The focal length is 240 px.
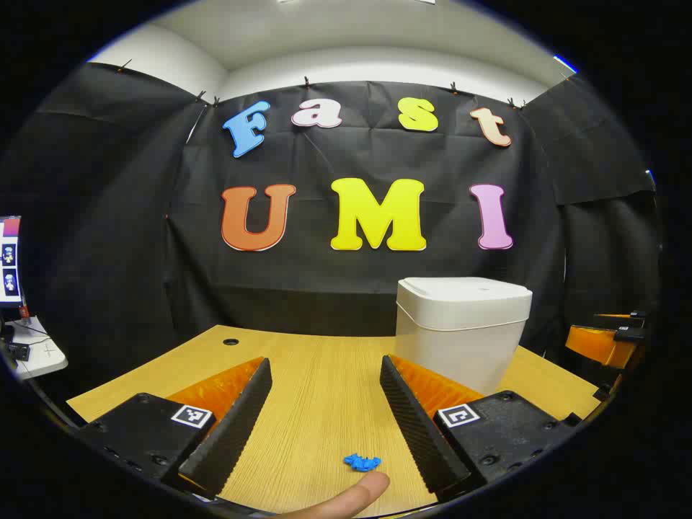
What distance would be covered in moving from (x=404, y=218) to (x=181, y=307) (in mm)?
894

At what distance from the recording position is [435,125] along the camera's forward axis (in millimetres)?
784

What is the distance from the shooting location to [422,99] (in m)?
0.790

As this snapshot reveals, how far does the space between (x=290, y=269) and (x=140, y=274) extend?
553 millimetres

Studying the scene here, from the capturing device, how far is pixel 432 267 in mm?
739

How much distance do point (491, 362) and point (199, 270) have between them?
0.867 m

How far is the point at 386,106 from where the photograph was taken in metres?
0.787

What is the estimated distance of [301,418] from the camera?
30.0 centimetres

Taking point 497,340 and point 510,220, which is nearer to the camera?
point 497,340

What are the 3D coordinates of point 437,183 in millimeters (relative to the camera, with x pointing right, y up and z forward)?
(341, 317, 762)

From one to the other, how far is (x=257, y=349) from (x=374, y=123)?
1.001 metres

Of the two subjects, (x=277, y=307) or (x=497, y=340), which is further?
(x=277, y=307)

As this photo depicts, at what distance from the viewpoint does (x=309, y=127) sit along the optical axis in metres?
0.768

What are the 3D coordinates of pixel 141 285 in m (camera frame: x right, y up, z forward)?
(-0.707, -0.096, 0.564)

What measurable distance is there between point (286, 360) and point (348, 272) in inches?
14.10

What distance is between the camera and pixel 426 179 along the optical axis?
765 mm

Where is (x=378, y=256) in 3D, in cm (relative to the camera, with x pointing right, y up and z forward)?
(10.3, 1.2, 73.4)

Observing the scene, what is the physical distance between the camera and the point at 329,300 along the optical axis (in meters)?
0.709

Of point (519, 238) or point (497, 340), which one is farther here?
point (519, 238)

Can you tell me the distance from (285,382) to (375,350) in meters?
0.279

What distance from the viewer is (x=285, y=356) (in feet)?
1.746
